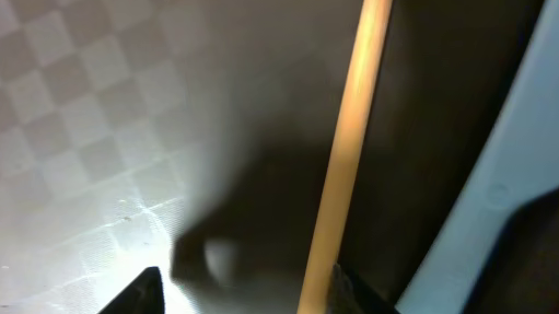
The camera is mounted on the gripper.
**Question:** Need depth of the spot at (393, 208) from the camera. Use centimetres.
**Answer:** 10.0 centimeters

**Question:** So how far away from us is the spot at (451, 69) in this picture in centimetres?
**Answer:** 9.7 centimeters

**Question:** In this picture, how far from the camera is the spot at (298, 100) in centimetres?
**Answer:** 9.7 centimeters

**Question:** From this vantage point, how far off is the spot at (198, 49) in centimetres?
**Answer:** 9.6 centimeters

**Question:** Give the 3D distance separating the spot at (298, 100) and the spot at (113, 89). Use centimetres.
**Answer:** 5.2 centimeters

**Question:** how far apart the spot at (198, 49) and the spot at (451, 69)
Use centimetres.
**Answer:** 6.7 centimeters

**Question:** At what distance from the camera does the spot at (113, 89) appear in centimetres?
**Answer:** 9.7 centimeters

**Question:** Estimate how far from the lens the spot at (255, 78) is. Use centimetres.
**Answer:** 9.7 centimeters

